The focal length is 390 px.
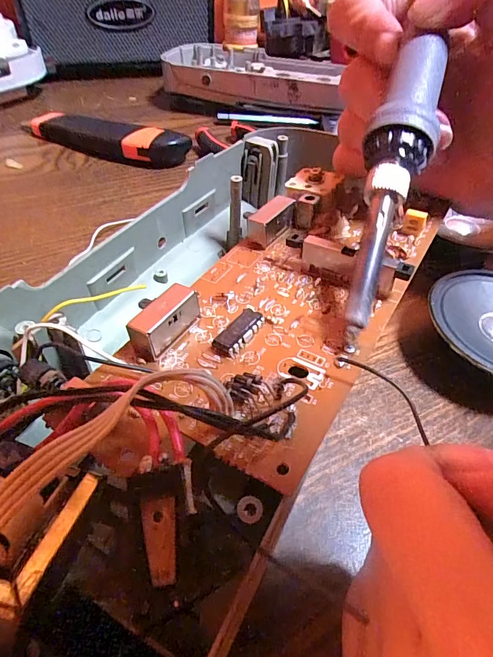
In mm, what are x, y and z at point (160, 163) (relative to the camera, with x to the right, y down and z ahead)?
(-70, -133, 319)

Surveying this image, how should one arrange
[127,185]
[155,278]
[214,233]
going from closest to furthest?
1. [155,278]
2. [214,233]
3. [127,185]

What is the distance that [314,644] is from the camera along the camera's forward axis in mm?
119

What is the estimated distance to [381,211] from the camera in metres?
0.122

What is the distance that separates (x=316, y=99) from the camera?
0.377 meters

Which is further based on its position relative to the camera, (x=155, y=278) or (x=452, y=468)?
(x=155, y=278)

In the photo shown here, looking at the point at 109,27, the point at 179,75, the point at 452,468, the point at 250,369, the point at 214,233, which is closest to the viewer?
the point at 452,468

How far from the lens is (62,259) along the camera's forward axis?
23.4cm

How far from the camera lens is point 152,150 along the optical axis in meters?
0.312

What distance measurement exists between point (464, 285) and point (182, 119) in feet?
1.030

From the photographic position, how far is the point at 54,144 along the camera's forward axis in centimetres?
33.3

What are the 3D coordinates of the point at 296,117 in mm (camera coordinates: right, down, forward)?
(50, -208, 389)

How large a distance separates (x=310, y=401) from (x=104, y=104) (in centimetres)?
43.3

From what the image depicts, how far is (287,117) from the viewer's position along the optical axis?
38.8cm

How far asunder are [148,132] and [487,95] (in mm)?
250

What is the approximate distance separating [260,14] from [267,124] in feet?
0.908

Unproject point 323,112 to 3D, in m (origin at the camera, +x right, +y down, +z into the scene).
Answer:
(0.075, -0.212, 0.386)

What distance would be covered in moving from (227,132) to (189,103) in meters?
0.062

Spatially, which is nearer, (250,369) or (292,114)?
(250,369)

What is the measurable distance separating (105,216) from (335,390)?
0.220 meters

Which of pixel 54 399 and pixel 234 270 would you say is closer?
pixel 54 399

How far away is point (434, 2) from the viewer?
0.126 meters

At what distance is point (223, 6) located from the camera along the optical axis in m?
0.535
